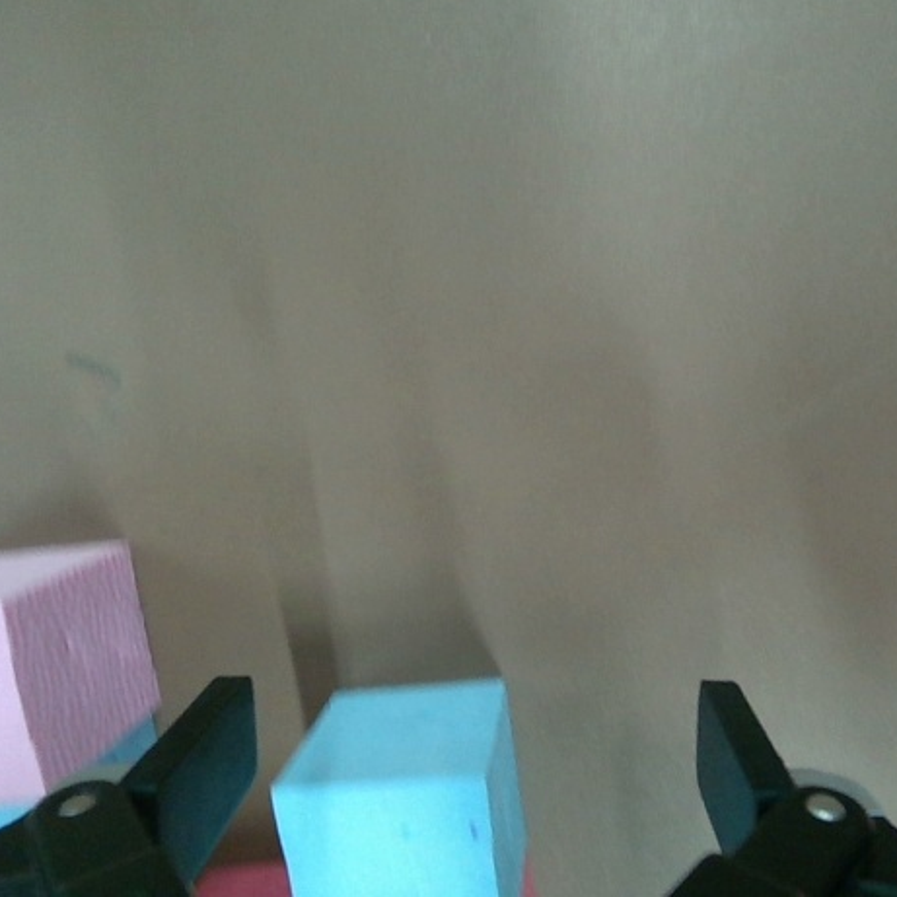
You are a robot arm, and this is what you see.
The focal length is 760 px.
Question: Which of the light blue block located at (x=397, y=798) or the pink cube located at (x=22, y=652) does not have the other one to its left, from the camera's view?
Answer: the pink cube

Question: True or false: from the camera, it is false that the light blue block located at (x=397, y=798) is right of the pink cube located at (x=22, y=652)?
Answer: false

